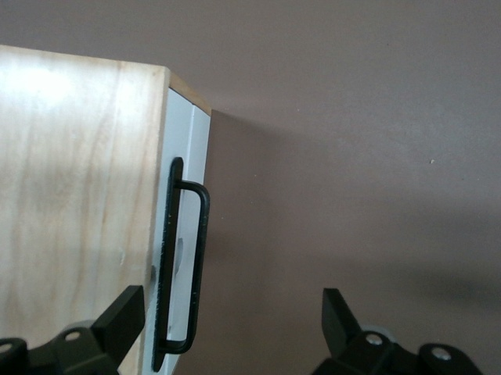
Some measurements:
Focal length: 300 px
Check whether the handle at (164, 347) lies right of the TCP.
nope

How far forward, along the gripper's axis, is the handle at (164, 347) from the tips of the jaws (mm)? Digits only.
98

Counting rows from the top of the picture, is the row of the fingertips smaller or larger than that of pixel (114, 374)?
smaller

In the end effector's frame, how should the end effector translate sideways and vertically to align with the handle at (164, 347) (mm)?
69 left, 87 down

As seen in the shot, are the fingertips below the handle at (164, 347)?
nope

